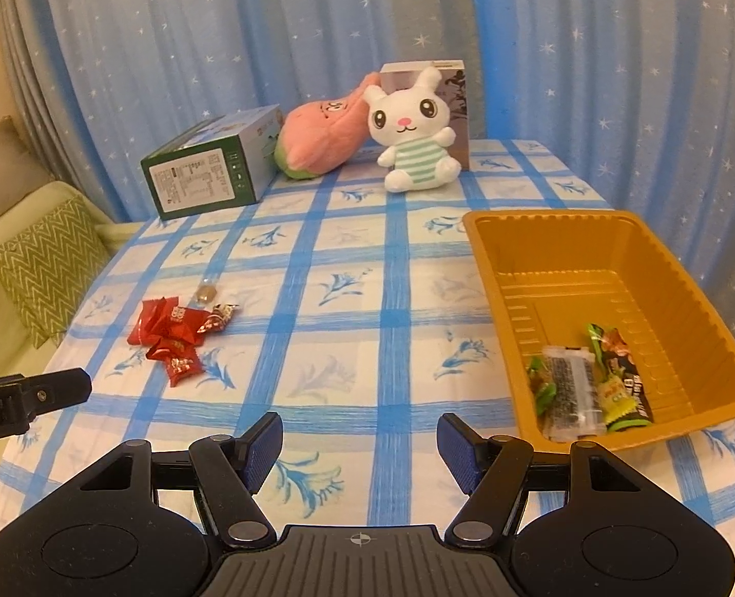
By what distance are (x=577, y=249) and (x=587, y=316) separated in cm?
8.5

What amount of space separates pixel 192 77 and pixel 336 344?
3.003 ft

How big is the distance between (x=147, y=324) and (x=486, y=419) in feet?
1.14

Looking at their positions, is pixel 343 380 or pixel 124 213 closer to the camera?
pixel 343 380

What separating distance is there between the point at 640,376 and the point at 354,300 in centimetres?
29.4

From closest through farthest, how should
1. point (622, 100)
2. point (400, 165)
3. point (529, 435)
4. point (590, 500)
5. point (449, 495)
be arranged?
point (590, 500) < point (529, 435) < point (449, 495) < point (400, 165) < point (622, 100)

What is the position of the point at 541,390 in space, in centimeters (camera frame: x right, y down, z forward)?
(12.7, 6.5, 25.6)

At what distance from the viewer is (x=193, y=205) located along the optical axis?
0.62 metres

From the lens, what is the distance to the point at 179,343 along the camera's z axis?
1.209ft

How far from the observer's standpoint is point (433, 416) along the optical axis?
285mm

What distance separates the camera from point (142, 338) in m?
0.38

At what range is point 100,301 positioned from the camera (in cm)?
47.2

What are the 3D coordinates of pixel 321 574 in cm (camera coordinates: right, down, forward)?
(-0.7, 3.9, 4.5)

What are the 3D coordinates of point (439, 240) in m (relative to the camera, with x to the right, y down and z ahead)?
(0.088, -0.071, 0.462)

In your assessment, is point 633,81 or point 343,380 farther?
point 633,81

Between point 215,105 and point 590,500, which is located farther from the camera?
point 215,105

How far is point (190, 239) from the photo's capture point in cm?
56.0

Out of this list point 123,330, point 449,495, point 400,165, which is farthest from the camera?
point 400,165

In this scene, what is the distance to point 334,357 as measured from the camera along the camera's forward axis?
1.132 feet

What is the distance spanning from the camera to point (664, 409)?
0.24m

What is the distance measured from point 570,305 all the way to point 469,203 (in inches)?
9.12

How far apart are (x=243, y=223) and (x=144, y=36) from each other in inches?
32.30

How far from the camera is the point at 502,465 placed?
0.08 metres
